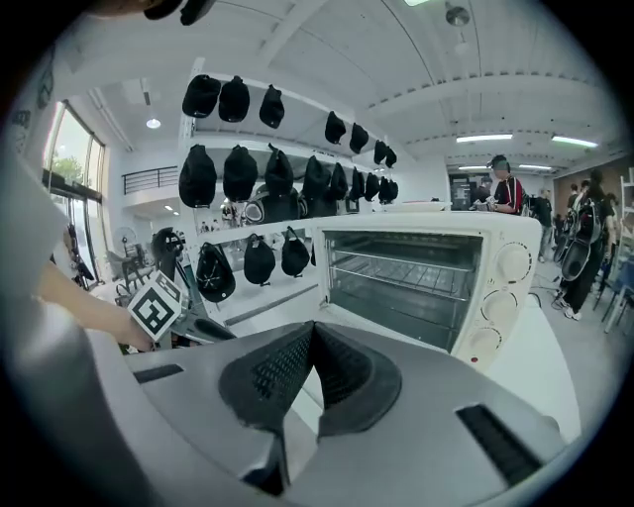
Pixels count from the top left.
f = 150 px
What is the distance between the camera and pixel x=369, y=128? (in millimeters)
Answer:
2242
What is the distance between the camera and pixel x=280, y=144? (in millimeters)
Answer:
1302
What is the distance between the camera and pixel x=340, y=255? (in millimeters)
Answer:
396
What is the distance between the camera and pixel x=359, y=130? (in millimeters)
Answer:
1049
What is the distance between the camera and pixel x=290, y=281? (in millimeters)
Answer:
933
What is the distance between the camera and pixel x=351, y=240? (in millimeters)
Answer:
364
